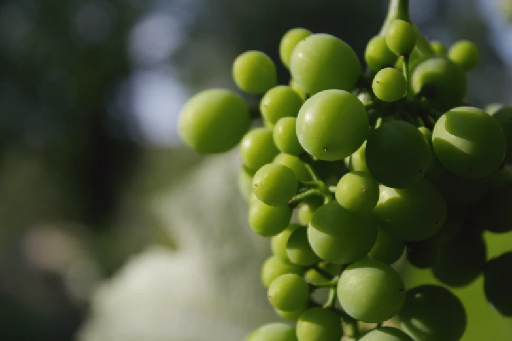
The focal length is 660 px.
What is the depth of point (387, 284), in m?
0.107
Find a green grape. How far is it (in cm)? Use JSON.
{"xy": [469, 142], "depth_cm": 10.7}
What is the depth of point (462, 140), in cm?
10.7
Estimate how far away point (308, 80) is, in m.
0.118
